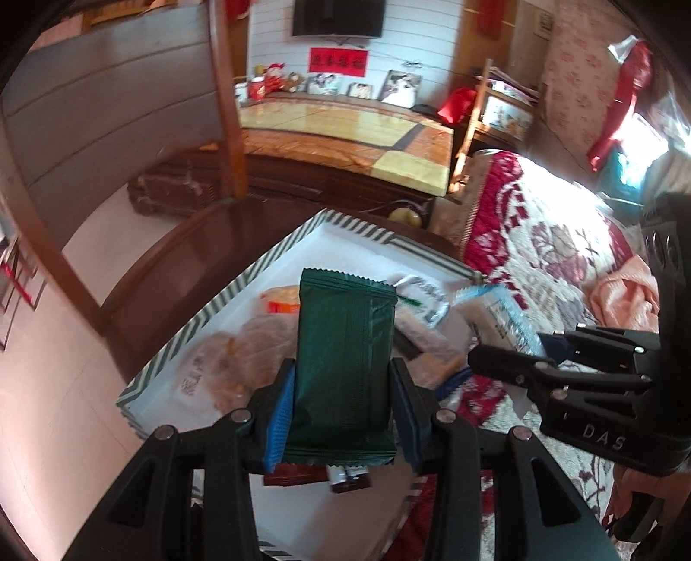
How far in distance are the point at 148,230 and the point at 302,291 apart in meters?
1.301

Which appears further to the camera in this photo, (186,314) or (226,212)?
(226,212)

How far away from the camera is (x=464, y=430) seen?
0.223 feet

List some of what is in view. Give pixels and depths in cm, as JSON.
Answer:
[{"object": "dark green snack packet", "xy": [345, 363], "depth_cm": 11.7}, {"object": "striped-rim tray", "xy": [259, 268], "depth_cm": 26.5}, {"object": "blanket", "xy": [557, 242], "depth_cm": 40.1}]

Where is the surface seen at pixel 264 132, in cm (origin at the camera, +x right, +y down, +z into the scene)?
(-22.6, -48.6, 64.5)

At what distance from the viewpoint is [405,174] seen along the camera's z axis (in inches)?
19.79

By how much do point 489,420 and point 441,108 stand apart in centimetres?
161.8

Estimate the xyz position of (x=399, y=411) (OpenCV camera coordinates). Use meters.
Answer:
(0.022, 0.043, 0.093)

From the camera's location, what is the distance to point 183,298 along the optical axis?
0.876ft

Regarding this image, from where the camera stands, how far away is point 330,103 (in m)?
1.122

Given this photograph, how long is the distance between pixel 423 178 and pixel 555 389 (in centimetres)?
51.3

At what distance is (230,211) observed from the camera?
15.09 inches

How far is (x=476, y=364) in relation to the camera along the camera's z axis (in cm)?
13.8

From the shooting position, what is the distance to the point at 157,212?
3.524 feet

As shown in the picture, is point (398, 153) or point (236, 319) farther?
point (398, 153)

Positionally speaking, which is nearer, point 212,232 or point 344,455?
point 344,455

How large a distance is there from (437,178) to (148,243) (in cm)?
117.4

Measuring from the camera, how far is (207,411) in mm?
180
